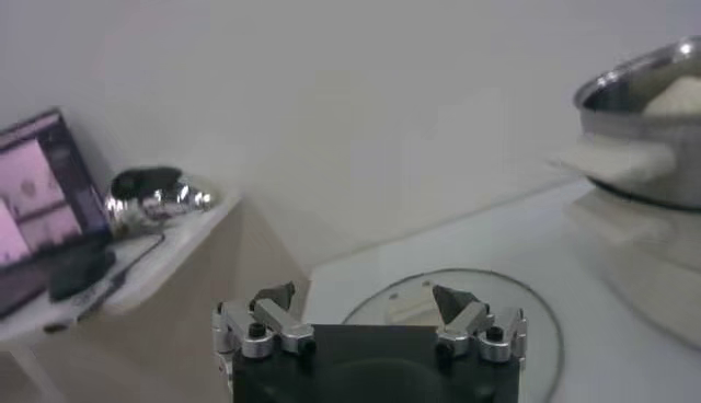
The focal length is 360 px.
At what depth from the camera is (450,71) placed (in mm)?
609

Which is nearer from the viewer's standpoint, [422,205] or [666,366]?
[666,366]

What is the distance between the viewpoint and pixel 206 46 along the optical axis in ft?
1.999

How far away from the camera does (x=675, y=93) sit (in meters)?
0.351

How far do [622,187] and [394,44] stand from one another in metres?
0.417

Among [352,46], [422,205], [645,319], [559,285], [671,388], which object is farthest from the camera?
[422,205]

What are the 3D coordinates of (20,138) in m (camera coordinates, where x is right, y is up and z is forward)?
(-0.609, 0.118, 0.654)

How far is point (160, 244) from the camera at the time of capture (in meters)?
0.510

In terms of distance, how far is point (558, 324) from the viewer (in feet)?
1.294

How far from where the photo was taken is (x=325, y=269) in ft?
2.321

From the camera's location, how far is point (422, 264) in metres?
0.597

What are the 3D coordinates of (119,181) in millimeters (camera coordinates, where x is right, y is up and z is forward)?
(-402, 38, 618)

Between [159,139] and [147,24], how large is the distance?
7.67 inches

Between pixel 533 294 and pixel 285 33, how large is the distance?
542 mm

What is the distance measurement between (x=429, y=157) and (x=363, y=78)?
0.602ft

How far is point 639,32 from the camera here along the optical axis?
0.564 metres

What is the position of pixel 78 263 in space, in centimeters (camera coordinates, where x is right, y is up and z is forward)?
(-35.6, -7.8, 46.4)

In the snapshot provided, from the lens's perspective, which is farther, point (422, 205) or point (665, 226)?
point (422, 205)

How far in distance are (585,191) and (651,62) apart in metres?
0.264

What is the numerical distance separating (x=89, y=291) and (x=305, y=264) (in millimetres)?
395

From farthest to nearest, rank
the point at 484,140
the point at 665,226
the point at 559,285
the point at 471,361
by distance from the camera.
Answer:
the point at 484,140 → the point at 559,285 → the point at 665,226 → the point at 471,361

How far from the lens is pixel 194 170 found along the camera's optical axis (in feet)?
2.255

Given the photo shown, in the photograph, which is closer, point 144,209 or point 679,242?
point 679,242
